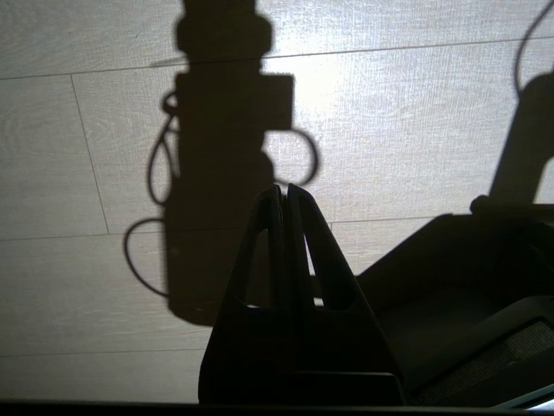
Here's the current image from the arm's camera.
Query: Locate the pale plank floor with one point.
Result: <23, 174>
